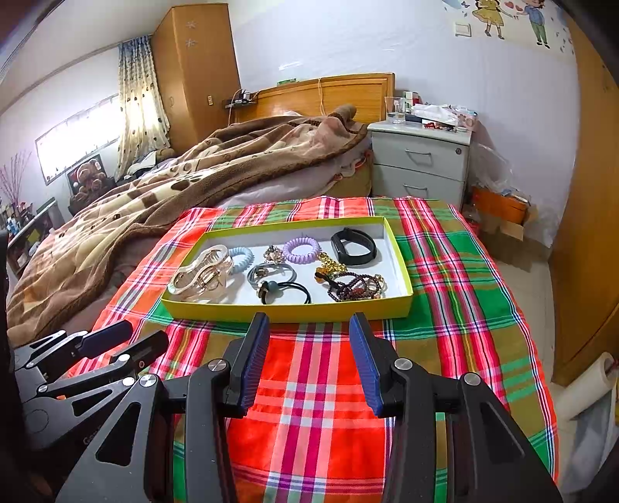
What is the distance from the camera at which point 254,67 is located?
150.9 cm

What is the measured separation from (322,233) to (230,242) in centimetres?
14.4

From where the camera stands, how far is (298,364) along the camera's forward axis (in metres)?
0.201

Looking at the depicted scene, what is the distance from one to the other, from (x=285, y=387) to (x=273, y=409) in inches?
0.92

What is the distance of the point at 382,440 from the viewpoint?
13.6 cm

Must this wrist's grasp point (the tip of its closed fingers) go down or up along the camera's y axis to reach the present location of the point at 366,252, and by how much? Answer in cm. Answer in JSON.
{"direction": "up", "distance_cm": 4.6}

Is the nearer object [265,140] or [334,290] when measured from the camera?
[334,290]

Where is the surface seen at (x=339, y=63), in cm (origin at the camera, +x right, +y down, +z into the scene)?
(20.3, -125.1, 112.4)

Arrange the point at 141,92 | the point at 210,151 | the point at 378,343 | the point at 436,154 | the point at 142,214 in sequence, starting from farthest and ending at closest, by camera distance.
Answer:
1. the point at 141,92
2. the point at 210,151
3. the point at 436,154
4. the point at 142,214
5. the point at 378,343

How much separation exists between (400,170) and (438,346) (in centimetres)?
81.0

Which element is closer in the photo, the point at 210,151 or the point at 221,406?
the point at 221,406

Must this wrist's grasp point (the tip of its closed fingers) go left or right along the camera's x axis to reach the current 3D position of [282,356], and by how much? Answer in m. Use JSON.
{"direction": "left", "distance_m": 0.024}

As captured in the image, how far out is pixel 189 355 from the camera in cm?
21.7

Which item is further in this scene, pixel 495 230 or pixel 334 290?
pixel 495 230

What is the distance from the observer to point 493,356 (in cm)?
16.4

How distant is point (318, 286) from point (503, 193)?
3.548 feet

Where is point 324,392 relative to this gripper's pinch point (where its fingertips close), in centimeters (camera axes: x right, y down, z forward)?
(1.2, 7.4, 4.9)

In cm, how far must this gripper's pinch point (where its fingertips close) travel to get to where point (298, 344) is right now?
10.0

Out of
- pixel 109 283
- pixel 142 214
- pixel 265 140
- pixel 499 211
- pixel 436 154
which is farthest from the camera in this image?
pixel 265 140

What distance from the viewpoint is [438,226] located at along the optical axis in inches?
13.31

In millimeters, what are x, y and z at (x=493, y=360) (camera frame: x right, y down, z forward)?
(177, 96, 161)

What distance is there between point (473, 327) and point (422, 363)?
0.074 m

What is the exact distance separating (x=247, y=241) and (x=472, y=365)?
334mm

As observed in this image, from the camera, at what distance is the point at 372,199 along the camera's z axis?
16.38 inches

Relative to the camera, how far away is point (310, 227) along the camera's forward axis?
1.106 ft

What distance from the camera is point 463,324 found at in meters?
0.201

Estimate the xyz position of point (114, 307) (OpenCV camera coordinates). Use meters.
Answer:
(-0.306, 0.075, 0.279)
